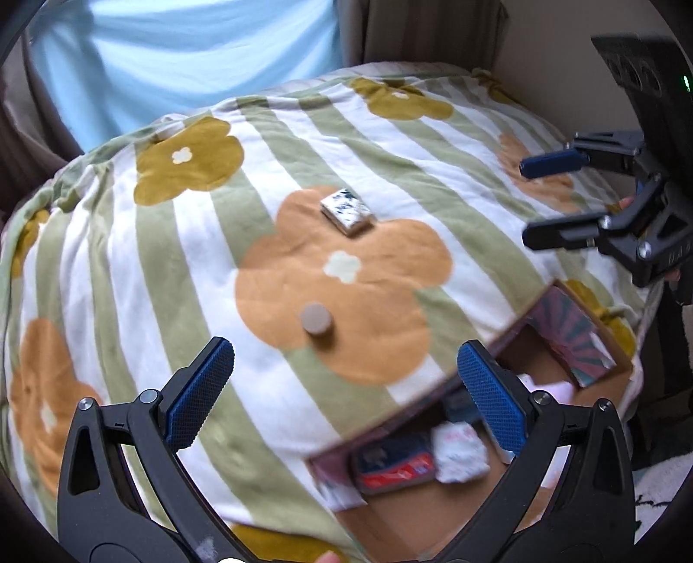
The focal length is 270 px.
- estimated 3D distance, the small tan cylinder at [317, 323] to the spot at pixel [443, 127]: 54.2 cm
- direct distance the flowered blanket at [129, 282]–the white patterned pack at [458, 453]: 47.3 cm
- lens-to-spot at pixel [472, 131] distance: 52.9 cm
- the white patterned pack at [458, 453] depth value: 19.6 cm
- depth reading for the small tan cylinder at [317, 323]: 29.2 cm
- the spot at pixel [468, 207] camera range: 40.2 cm
- Euclidean the spot at pixel [179, 296]–the red-blue case at [396, 469]: 33.4 cm
- deeper object, the spot at pixel [443, 127] vs the flowered blanket at [129, 282]: the spot at pixel [443, 127]
